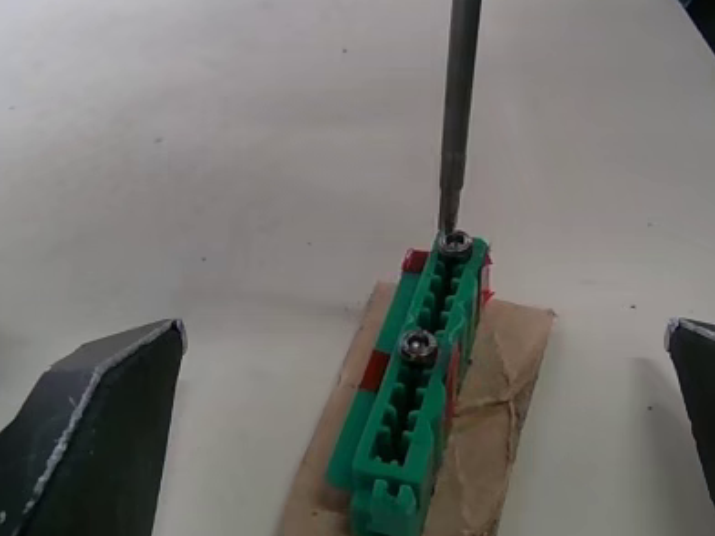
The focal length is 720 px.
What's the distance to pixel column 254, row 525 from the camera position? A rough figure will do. 9 centimetres.
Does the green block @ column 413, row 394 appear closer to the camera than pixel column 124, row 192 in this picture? Yep.
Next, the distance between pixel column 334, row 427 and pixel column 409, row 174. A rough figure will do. 6 centimetres.
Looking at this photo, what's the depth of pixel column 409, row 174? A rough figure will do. 15 centimetres.
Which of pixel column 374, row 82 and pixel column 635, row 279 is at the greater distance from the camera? Pixel column 374, row 82.
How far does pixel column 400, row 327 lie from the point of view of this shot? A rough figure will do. 11 centimetres.
